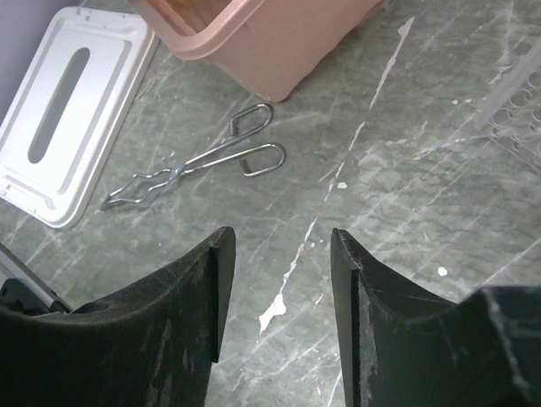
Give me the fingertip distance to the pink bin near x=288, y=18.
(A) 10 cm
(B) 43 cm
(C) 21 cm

(C) 21 cm

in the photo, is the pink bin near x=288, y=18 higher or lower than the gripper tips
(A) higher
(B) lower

(A) higher

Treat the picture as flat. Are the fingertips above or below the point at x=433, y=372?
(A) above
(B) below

(A) above

